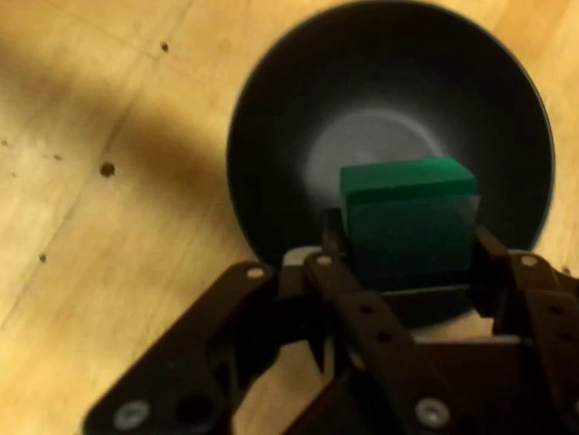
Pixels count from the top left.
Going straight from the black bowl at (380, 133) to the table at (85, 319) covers 239 mm.
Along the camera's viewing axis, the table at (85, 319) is 315 mm out.
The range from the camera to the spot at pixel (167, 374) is 84 mm.
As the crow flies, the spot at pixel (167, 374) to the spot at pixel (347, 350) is 35 mm.
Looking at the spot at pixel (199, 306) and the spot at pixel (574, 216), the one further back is the spot at pixel (574, 216).
